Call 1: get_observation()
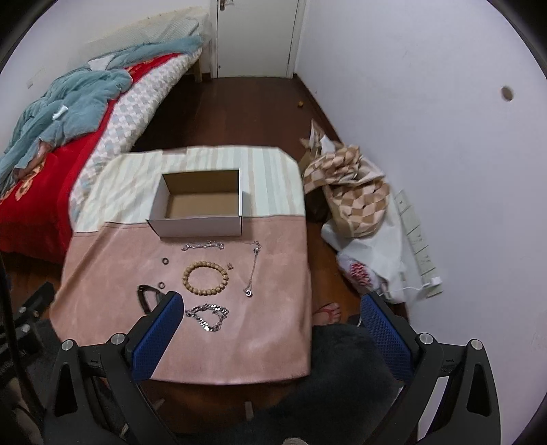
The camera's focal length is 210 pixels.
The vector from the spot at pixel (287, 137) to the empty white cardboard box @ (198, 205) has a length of 1086 mm.
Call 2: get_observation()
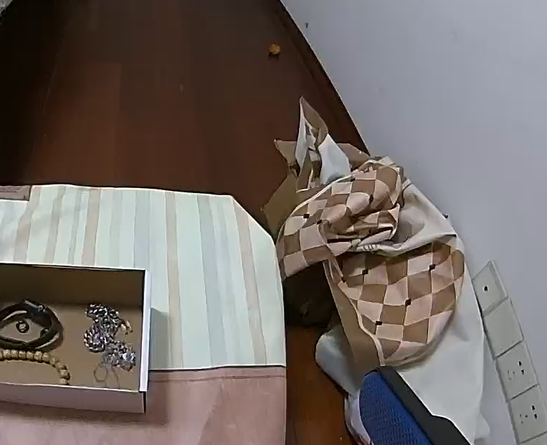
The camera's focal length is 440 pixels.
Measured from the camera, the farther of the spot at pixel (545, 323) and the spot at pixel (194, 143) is the spot at pixel (194, 143).
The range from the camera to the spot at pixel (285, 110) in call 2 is 1510 mm.
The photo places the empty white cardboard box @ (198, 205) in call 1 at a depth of 446 mm.
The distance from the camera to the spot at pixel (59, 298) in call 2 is 413 mm.
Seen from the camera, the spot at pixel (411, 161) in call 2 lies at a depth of 1102 mm.
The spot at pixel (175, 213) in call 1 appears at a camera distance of 428 mm.
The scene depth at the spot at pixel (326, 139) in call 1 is 973 mm.
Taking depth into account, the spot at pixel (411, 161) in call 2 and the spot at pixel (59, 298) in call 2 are 931 mm apart.
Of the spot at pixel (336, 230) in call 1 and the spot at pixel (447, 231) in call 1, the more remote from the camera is the spot at pixel (336, 230) in call 1.
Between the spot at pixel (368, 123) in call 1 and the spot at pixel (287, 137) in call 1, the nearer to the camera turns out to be the spot at pixel (368, 123) in call 1.
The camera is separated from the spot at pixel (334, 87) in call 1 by 1186 mm.
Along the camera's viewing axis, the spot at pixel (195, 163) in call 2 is 1249 mm out.
